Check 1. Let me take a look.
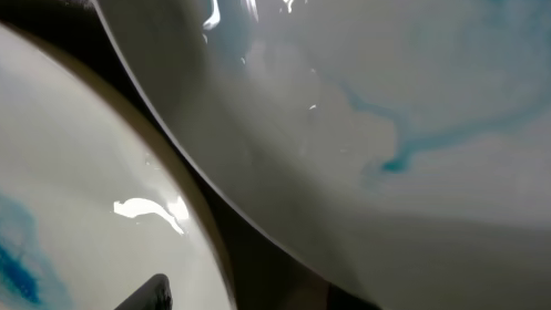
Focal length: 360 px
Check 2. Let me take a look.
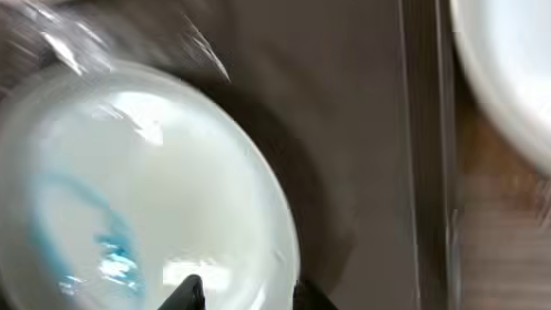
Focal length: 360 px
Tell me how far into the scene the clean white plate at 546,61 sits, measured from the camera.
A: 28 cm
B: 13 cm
B

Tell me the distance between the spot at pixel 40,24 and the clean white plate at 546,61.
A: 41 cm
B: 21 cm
B

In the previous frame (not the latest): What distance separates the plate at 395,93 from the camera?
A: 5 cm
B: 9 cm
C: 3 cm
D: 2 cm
B

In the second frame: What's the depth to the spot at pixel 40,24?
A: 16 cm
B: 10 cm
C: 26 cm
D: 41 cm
A

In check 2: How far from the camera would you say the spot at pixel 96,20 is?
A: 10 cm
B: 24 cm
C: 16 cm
C

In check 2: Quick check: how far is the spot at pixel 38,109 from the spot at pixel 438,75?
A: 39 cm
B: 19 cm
B

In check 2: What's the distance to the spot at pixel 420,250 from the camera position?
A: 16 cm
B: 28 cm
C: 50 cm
A

